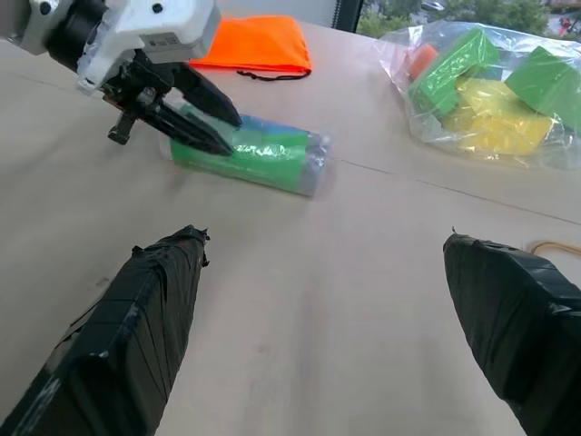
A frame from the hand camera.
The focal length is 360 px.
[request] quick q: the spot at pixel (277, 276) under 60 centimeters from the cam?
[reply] yes
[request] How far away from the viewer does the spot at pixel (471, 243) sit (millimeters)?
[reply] 86
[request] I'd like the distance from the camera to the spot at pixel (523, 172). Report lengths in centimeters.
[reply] 36.7
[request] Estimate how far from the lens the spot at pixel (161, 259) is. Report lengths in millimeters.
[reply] 74
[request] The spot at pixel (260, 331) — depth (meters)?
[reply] 0.216
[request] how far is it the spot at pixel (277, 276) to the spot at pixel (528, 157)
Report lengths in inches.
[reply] 11.5
